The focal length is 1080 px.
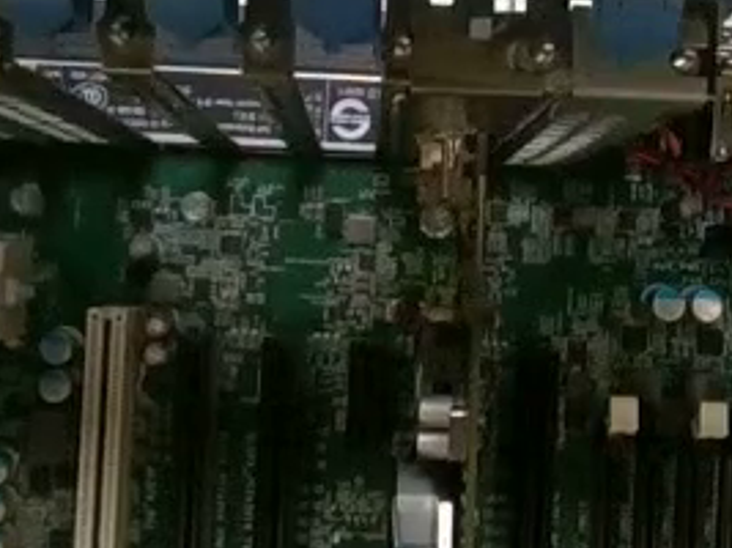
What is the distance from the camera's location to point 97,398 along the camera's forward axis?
9.65 inches

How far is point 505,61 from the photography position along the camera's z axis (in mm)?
150

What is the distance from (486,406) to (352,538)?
0.144 ft

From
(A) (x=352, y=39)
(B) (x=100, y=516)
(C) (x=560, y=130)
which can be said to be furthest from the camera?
(B) (x=100, y=516)

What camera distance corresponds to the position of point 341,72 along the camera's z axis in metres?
0.151

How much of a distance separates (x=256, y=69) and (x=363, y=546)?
138mm

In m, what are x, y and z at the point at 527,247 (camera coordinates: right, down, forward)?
(0.038, -0.006, 0.257)

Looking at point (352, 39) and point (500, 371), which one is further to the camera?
point (500, 371)

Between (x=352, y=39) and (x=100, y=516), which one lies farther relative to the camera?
(x=100, y=516)

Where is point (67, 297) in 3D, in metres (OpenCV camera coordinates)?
(-0.070, 0.005, 0.254)

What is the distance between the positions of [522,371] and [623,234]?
0.041 meters

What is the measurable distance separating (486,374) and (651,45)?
0.398 feet

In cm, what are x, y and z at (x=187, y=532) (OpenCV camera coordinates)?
(-4.1, 6.0, 25.2)

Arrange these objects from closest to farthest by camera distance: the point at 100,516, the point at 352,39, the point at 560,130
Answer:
1. the point at 352,39
2. the point at 560,130
3. the point at 100,516

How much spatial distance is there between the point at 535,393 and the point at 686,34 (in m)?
0.121

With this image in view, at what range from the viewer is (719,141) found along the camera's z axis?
0.796ft

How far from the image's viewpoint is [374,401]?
254 mm

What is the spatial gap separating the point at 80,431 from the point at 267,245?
6.0cm

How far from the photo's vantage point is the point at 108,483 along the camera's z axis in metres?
0.245

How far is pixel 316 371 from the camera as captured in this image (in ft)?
0.837

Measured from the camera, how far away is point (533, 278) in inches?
10.10

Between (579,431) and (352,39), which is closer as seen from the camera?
(352,39)

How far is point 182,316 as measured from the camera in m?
0.255
